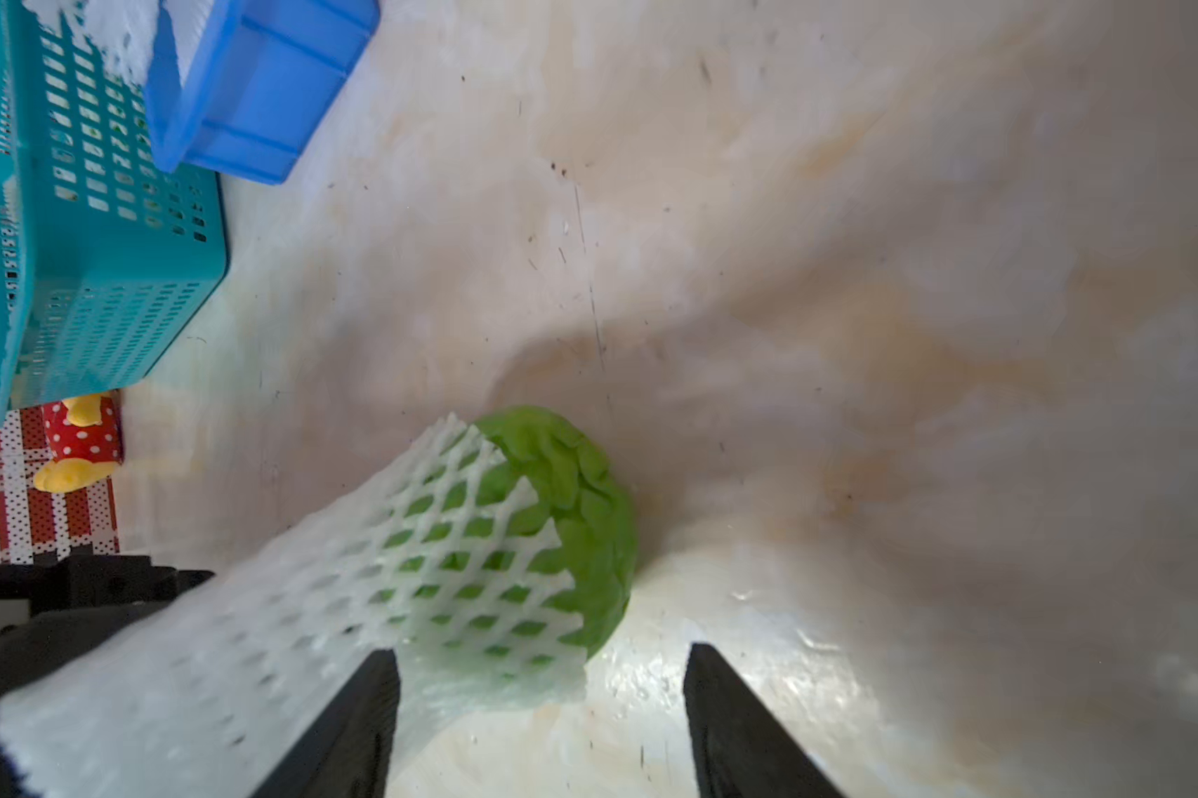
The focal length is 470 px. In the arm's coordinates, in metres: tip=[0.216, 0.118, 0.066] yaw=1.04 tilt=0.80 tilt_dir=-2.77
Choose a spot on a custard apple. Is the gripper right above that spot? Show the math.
Custard apple: at (573, 511)
Going straight down, the gripper lands at: (634, 614)
Offset right in the image ~ -0.009 m
Offset up in the image ~ 0.027 m
Image right, in the arm's axes = (cos(yaw), sin(yaw)) = (cos(1.04), sin(1.04)) = (0.506, 0.862)
Image up, in the arm's axes = (-sin(yaw), cos(yaw)) = (-0.862, 0.506)
Move = offset right * image right + offset up * image up = -0.009 * (0.506, 0.862) + 0.027 * (-0.862, 0.506) = (-0.028, 0.006) m
Target = tip + move = (0.216, 0.118) + (-0.028, 0.006) = (0.188, 0.124) m
Distance to move = sqrt((-0.028)**2 + 0.006**2) = 0.029 m
Lined up (within 0.02 m)? 0.029 >= 0.02, so no
